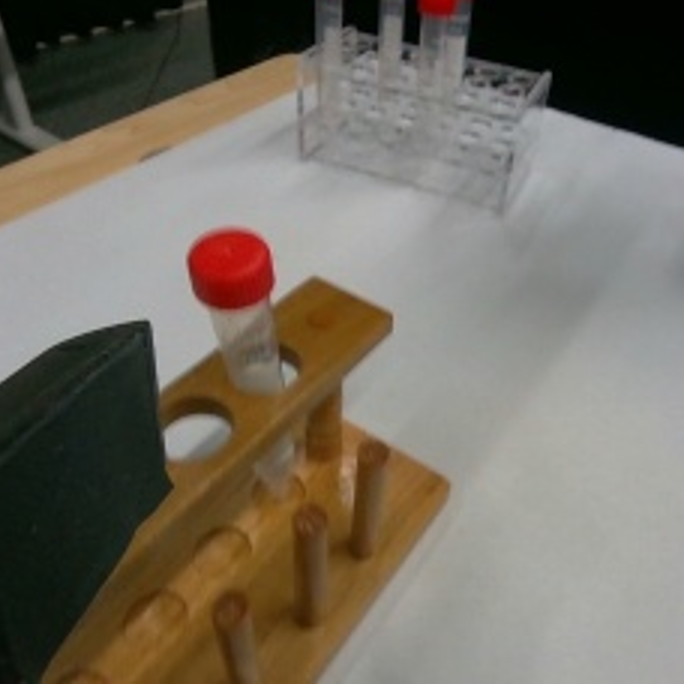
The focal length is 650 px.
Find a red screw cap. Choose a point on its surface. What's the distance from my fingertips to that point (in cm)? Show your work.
Where the fingertips would meet: pixel (466, 368), depth ≈ 11.4 cm
Red screw cap: pixel (232, 262), depth ≈ 16.1 cm
Ahead = object depth − fingertip depth = 16.1 − 11.4 = 4.7 cm
Right of the fingertips ≈ -5.4 cm
Down from the fingertips ≈ -2.3 cm
Total distance = √(ahead² + right² + down²) = √(4.7² + (-5.4)² + (-2.3)²) = 7.5 cm
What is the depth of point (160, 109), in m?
0.56
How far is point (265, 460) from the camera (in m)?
0.22
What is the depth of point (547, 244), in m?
0.42
